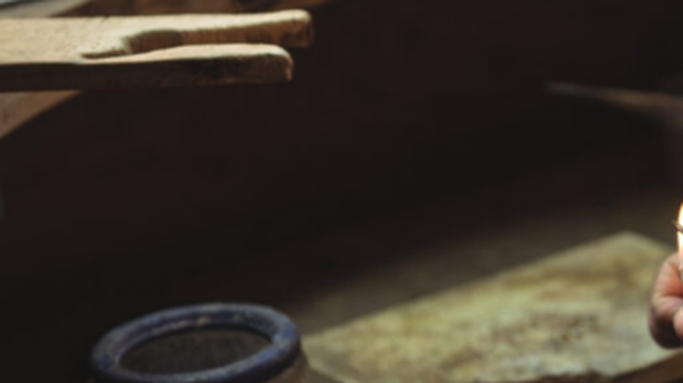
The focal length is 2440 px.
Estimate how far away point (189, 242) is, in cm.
157.3
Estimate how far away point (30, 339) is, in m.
1.44
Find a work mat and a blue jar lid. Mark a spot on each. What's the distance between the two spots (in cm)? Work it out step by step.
Work mat: pixel (504, 339), depth ≈ 131.8 cm
Blue jar lid: pixel (195, 352), depth ≈ 122.2 cm
Difference across the image ≈ 15.1 cm
Depth difference = 131.8 - 122.2 = 9.6 cm
Straight-line distance = sqrt(difference across the image^2 + depth difference^2) = sqrt(15.1^2 + 9.6^2) = 17.9 cm
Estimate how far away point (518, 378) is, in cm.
126.5
